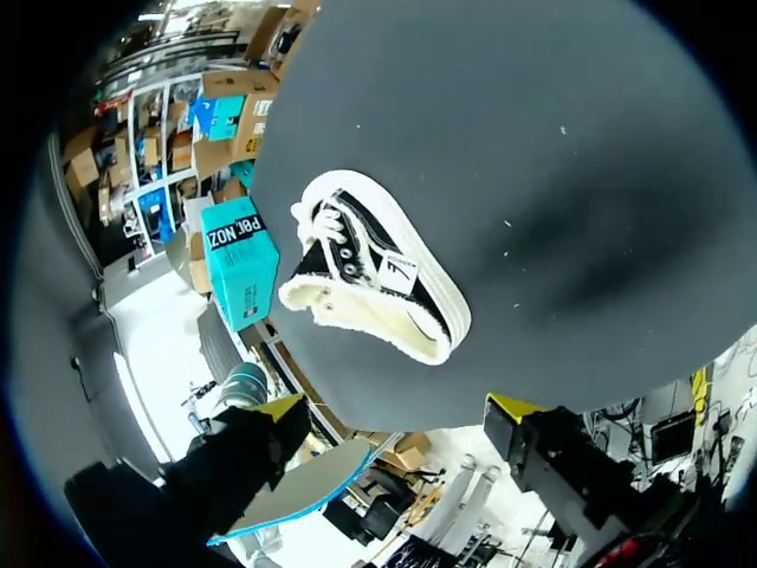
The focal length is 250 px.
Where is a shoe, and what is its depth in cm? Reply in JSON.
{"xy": [371, 284], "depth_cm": 21.3}
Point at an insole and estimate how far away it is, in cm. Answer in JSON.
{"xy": [297, 489], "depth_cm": 16.2}
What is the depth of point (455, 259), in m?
0.240
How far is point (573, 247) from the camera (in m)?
0.157
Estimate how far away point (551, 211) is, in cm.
15.8
